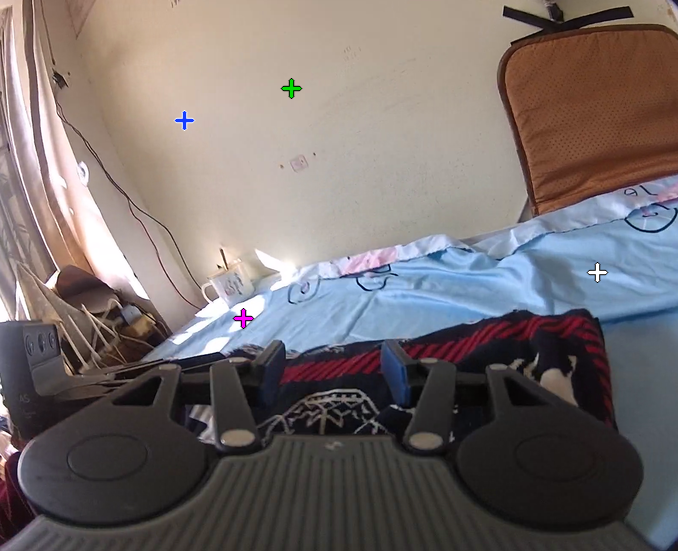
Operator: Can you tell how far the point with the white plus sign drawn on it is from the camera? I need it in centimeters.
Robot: 21.9
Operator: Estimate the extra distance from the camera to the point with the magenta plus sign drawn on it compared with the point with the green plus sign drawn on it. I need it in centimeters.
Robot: 10.1
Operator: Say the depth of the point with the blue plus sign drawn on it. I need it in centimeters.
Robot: 56.1
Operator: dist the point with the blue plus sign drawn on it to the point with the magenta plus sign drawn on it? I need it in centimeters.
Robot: 43.8
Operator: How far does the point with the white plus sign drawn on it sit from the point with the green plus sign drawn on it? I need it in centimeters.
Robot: 49.2
